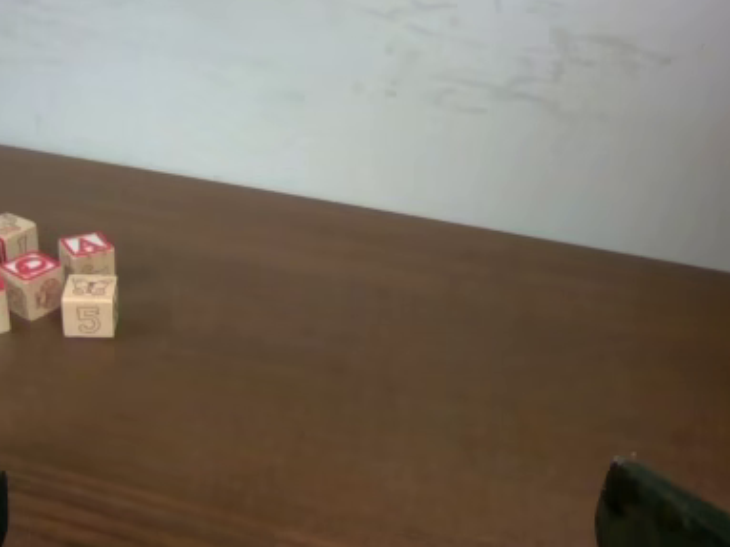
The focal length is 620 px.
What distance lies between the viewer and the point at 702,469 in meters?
0.395

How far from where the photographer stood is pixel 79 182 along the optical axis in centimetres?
58.4

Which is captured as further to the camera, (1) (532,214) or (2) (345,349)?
(1) (532,214)

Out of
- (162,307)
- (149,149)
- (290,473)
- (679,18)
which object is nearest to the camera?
(290,473)

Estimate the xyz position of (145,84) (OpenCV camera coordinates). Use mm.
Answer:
(-219, -189, 596)

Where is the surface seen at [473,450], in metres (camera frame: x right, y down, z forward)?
(0.062, 0.102, 0.367)

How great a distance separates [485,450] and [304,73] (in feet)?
1.275

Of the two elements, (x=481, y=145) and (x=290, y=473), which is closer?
(x=290, y=473)

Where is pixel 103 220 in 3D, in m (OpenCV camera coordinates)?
(-0.232, -0.047, 0.527)

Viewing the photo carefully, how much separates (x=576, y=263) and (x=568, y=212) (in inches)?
2.29

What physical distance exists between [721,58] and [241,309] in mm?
476

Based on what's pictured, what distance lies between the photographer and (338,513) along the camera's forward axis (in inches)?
12.15

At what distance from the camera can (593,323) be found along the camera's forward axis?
1.735 ft

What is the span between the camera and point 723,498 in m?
0.377

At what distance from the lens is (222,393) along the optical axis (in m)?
0.365

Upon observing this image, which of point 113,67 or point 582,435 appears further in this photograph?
point 113,67

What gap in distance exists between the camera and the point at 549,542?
321mm

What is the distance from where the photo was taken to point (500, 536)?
0.318 m

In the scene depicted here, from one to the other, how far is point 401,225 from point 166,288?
0.859 feet

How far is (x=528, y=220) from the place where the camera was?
657 mm

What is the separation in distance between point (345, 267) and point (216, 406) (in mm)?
207

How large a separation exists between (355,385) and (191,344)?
0.111 metres

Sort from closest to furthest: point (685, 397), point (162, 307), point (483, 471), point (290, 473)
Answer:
point (290, 473) → point (483, 471) → point (162, 307) → point (685, 397)
